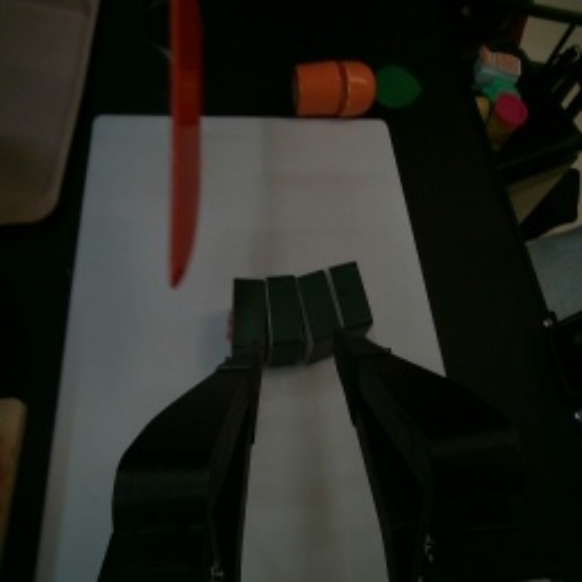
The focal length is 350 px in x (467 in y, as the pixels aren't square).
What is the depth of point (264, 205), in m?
0.288
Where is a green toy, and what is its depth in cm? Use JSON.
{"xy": [405, 87], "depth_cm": 35.7}
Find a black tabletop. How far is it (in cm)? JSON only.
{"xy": [487, 228], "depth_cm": 31.2}
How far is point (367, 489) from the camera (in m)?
0.224
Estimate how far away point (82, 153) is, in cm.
28.3
